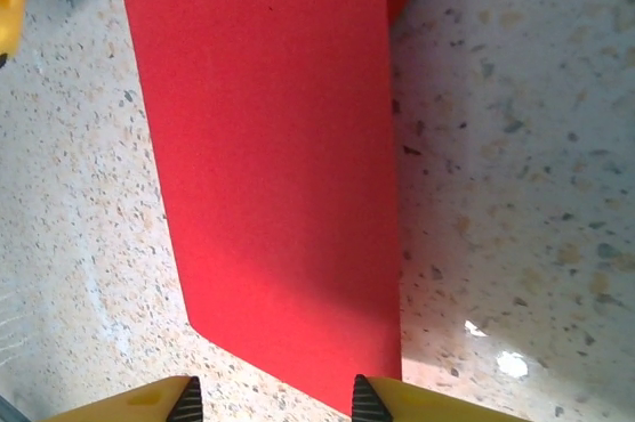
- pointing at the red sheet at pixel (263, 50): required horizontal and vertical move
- left by 0.1 inches, up by 2.5 inches
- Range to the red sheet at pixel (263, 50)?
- 4.1 inches
